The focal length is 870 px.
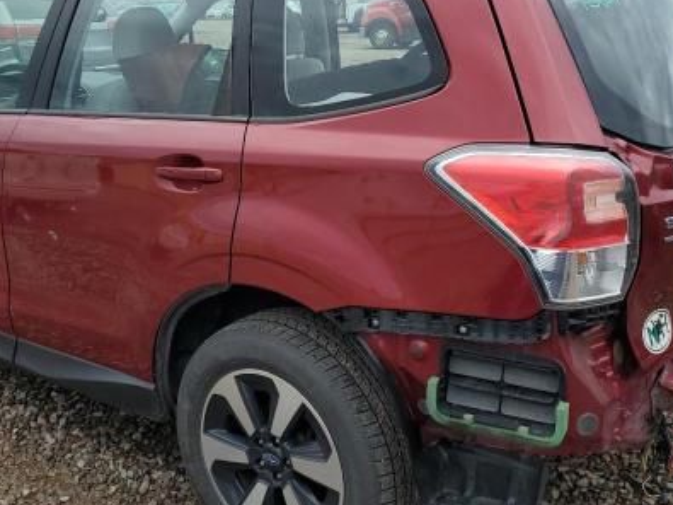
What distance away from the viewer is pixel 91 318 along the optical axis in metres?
2.70

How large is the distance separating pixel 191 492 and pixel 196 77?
135 centimetres

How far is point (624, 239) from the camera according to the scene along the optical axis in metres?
1.90

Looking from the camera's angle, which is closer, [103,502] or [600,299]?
[600,299]

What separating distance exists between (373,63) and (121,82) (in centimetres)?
89

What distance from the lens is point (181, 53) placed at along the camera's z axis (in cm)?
253

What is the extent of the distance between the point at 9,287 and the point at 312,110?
1365 millimetres

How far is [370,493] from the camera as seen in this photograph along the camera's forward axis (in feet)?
7.08

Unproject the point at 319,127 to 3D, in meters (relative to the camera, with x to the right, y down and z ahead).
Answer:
(-0.04, -0.31, 2.14)

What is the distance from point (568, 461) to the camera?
2.07m

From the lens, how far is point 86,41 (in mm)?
2721

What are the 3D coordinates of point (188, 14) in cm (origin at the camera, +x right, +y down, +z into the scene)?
(-44, -71, 253)

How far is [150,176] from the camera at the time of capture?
7.84 ft

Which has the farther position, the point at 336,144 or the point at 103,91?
the point at 103,91

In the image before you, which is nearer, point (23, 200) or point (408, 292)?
point (408, 292)

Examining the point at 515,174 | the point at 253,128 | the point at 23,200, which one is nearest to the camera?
the point at 515,174

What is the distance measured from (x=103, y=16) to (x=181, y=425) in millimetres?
1306

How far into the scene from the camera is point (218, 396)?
240 cm

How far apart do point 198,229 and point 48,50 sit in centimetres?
96

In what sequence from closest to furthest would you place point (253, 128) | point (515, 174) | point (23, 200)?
point (515, 174) → point (253, 128) → point (23, 200)

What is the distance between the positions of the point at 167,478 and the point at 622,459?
1550 millimetres

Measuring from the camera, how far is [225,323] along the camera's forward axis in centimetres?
255

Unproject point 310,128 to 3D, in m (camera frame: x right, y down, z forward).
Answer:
(-0.06, -0.31, 2.15)
